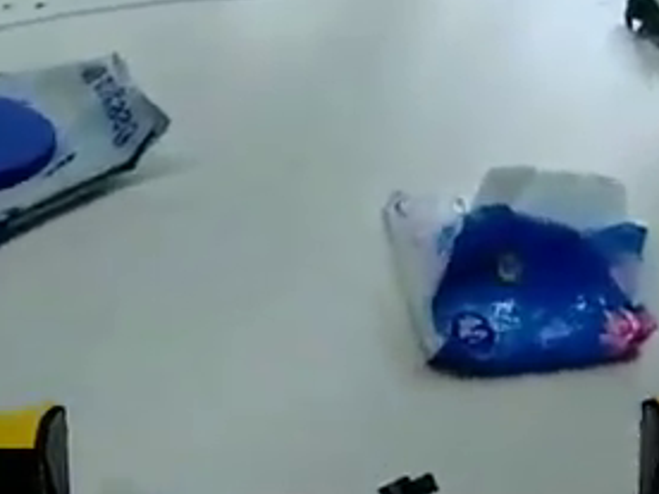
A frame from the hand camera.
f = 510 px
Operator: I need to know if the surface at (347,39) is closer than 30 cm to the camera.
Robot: no
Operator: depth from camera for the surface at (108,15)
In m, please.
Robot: Roughly 0.355 m.
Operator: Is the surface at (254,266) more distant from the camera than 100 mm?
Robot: yes
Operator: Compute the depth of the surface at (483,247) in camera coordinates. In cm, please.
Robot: About 21.8 cm.
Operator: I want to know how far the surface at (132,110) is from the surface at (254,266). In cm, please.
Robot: It's about 10.5 cm.
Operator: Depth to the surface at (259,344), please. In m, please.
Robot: Depth: 0.196 m.
